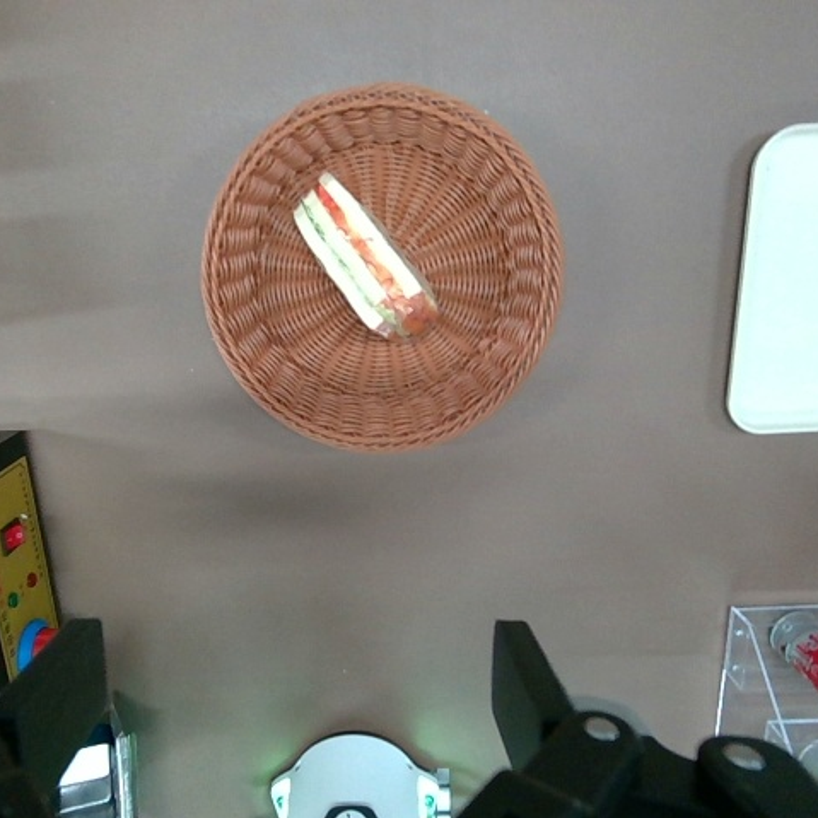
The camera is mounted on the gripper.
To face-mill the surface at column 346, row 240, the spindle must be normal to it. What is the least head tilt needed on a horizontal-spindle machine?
47°

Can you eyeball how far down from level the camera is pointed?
75°

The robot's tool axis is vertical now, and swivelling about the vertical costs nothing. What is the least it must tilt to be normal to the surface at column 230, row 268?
59°

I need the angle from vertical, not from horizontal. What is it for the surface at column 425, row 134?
26°

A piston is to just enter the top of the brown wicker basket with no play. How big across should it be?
27.5 cm

